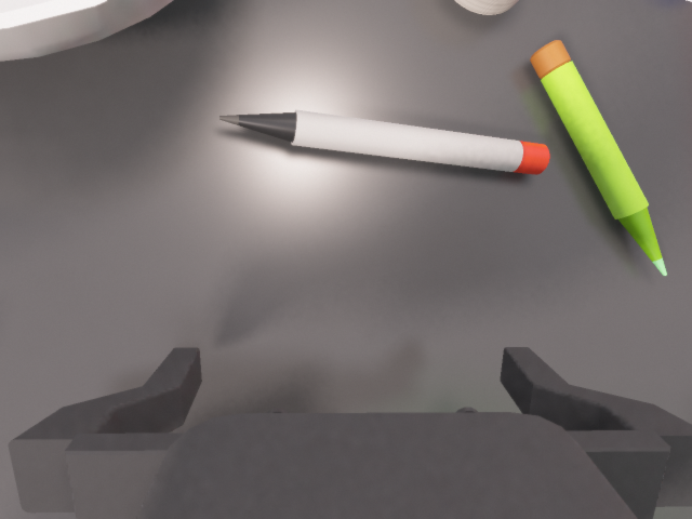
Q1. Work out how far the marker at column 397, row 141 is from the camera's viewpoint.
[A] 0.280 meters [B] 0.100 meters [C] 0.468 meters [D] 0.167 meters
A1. D

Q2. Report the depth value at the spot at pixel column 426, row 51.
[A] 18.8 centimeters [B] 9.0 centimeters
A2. A

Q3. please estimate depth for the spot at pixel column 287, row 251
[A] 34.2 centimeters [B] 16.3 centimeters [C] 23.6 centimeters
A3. B

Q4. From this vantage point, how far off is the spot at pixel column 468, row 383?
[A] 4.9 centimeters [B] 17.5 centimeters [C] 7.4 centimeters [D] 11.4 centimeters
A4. B

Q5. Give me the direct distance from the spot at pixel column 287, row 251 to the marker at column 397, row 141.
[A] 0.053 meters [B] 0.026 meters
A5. A

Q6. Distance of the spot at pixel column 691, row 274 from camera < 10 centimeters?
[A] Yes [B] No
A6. B

